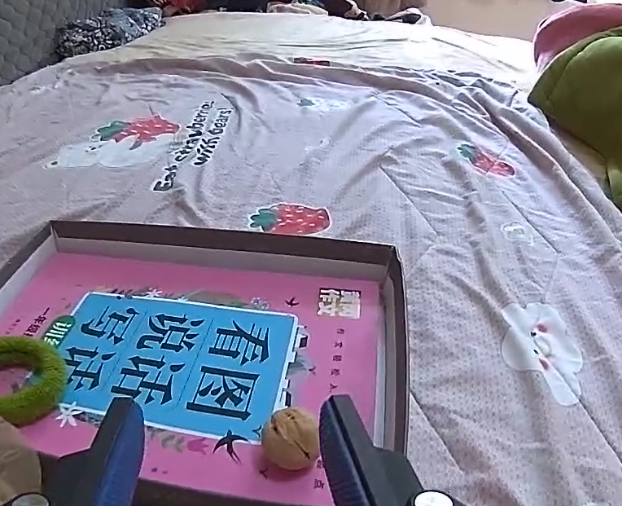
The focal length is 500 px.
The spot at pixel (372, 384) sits 30.1 cm from the camera.
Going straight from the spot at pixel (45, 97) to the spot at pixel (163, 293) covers 61.1 cm.
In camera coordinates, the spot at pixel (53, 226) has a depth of 40.8 cm.
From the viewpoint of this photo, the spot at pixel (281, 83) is 80.9 cm away.
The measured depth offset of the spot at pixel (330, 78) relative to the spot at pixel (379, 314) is 48.0 cm.
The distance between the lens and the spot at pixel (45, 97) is 76.3 cm.
